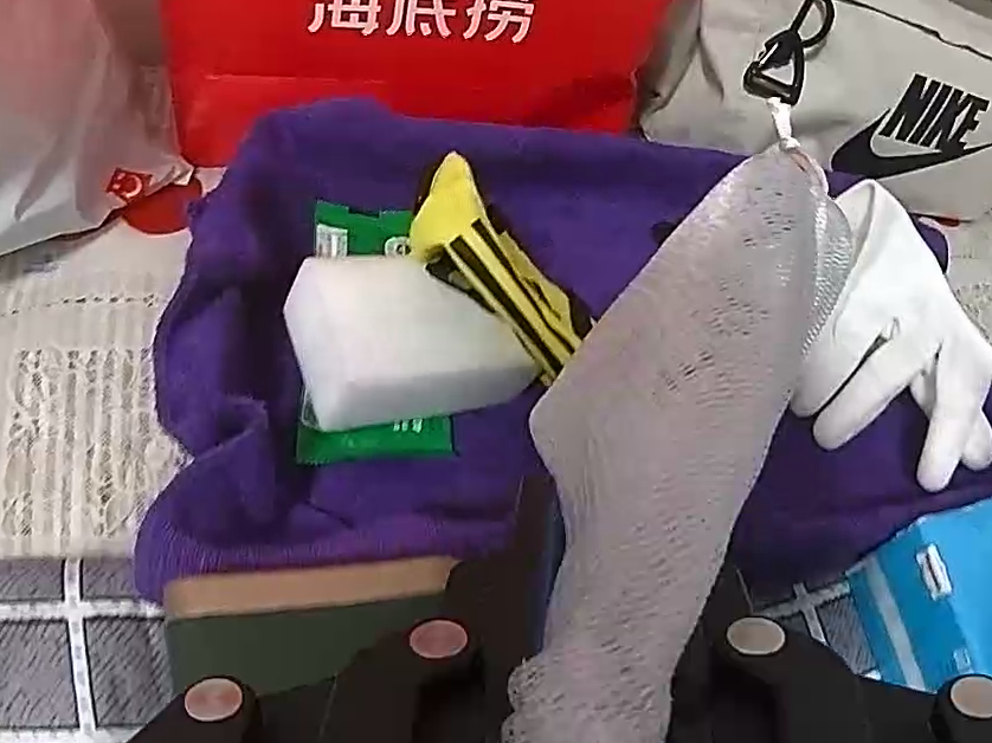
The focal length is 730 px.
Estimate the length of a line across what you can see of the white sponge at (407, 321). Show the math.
True size ~ 5.5 cm
Edges: (397, 256), (422, 415)
Apparent size = sqrt((422 - 397)**2 + (415 - 256)**2) = 161 px
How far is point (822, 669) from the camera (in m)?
0.074
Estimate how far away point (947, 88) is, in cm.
38.7
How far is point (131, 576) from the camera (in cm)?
18.0
